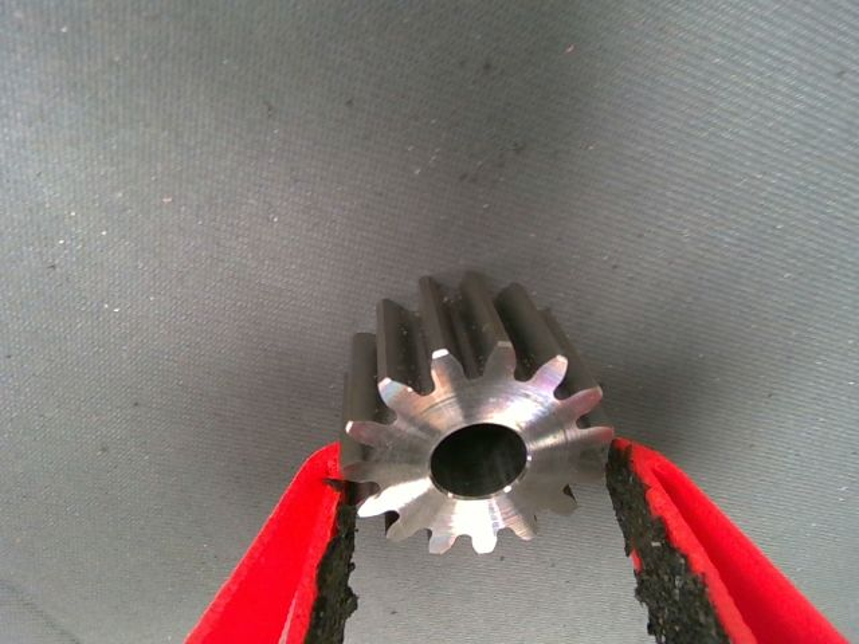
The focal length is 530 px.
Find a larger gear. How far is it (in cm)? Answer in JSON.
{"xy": [499, 388], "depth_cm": 7.4}
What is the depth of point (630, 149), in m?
0.086
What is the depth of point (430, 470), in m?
0.080
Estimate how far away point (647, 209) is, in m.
0.092
